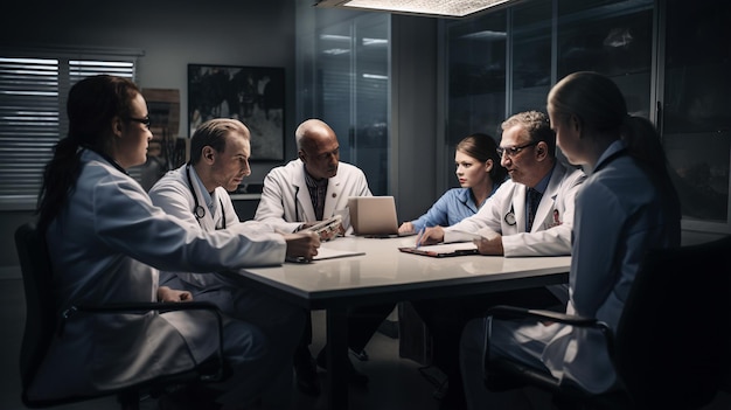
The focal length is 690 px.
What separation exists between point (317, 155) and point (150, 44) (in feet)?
12.9

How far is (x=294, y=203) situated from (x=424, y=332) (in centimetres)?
95

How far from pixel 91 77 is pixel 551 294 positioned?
1.85 metres

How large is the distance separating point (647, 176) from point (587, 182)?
146mm

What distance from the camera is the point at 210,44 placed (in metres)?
6.96

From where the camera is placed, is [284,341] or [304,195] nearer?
[284,341]

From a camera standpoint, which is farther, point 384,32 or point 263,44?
point 263,44

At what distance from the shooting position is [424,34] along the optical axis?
521 cm

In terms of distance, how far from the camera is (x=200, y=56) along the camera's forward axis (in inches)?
273

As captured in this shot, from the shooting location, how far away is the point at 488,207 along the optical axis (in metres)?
3.18

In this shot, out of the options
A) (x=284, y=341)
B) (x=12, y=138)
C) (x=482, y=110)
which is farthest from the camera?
(x=12, y=138)

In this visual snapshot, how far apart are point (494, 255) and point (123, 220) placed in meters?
1.29

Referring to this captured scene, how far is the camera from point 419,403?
10.1 feet

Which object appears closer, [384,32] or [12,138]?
[384,32]

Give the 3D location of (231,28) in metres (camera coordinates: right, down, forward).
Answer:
(-1.36, -1.80, 7.04)

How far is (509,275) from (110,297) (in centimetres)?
118

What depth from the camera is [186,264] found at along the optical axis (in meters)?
1.99

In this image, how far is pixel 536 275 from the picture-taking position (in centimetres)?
220

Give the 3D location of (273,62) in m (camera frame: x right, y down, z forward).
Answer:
(-0.96, -1.50, 7.24)

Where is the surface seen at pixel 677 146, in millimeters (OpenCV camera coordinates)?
(1635, -306, 3607)

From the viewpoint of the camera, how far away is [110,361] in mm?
1875

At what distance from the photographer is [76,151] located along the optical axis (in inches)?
78.8

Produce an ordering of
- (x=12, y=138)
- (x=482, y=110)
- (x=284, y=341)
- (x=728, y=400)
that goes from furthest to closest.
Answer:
(x=12, y=138) > (x=482, y=110) > (x=728, y=400) > (x=284, y=341)
